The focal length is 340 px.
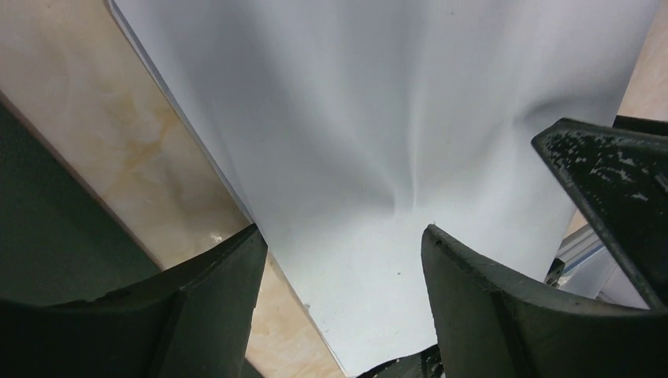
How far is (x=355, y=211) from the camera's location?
166 millimetres

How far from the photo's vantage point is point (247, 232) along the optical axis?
0.132 m

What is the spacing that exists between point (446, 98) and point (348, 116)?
4.9cm

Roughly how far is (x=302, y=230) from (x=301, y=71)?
0.244ft

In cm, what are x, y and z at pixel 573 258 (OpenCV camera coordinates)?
(29.0, 8.7, 41.8)

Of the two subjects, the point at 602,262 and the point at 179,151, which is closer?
the point at 179,151

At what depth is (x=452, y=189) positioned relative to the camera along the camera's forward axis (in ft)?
0.620

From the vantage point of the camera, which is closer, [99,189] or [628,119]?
[99,189]

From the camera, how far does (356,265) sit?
192 mm

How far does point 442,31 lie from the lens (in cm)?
13.0

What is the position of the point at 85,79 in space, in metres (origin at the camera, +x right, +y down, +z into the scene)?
(-0.070, -0.030, 0.092)

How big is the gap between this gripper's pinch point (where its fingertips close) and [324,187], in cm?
2.1

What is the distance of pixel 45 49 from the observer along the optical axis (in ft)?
0.279

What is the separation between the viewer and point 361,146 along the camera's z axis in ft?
0.473

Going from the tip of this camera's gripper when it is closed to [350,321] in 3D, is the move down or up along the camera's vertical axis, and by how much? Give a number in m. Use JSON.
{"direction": "down", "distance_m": 0.069}

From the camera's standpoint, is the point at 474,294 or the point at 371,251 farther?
the point at 371,251

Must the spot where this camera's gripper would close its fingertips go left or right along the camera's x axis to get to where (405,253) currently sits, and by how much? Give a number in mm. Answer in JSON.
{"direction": "right", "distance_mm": 39}

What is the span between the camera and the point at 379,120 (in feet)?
0.460

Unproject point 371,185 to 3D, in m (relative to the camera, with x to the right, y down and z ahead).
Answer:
(0.015, -0.002, 0.160)

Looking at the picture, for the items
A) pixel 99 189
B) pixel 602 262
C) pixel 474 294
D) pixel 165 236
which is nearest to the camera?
pixel 474 294

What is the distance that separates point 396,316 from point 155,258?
17.7 centimetres

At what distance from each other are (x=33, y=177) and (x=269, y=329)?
139 millimetres

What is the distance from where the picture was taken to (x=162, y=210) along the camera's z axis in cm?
12.4

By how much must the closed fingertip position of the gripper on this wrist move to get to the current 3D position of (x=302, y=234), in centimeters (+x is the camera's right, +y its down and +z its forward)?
(-1.8, 0.2, 1.1)

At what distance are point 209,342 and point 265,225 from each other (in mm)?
64

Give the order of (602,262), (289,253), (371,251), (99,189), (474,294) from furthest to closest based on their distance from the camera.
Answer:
(602,262) > (371,251) > (289,253) > (99,189) > (474,294)

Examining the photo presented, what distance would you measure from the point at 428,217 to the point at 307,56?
0.387ft
